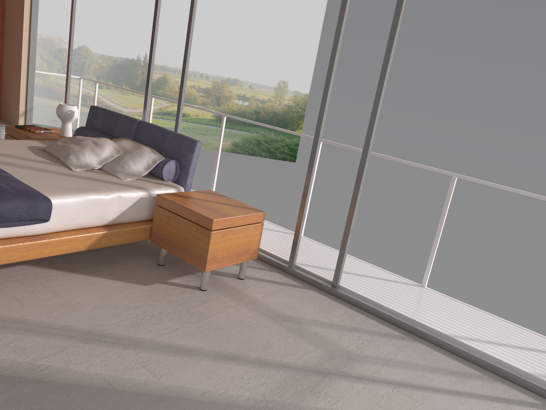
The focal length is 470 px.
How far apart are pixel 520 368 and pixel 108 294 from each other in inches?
106

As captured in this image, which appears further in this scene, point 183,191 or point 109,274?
point 183,191

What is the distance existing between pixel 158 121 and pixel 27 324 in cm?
2173

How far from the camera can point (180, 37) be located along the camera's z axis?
2249 centimetres

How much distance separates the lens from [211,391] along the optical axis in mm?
2358

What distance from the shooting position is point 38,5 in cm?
640

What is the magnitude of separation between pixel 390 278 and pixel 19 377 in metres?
2.93

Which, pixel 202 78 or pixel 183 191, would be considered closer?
pixel 183 191

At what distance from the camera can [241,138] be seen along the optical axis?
80.0ft

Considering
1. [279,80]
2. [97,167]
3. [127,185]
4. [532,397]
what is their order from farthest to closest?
1. [279,80]
2. [97,167]
3. [127,185]
4. [532,397]

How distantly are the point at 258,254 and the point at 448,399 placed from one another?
1999mm

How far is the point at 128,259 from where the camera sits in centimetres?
370

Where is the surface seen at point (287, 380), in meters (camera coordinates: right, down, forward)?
(0.08, 0.95, 2.56)

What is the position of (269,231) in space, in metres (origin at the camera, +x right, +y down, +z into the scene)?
(-0.04, 0.27, 4.79)

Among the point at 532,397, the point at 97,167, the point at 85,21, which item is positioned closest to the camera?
the point at 532,397

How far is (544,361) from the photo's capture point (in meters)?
3.15

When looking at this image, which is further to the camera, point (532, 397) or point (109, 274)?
point (109, 274)

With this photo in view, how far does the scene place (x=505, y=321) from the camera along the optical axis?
3.68 m

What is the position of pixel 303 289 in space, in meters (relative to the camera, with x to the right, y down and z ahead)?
(0.24, 0.67, 3.76)

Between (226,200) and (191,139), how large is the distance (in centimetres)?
67

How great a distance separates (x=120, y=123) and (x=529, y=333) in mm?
3985

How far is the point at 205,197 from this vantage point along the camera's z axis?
3715 millimetres

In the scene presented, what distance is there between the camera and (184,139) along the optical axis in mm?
4060
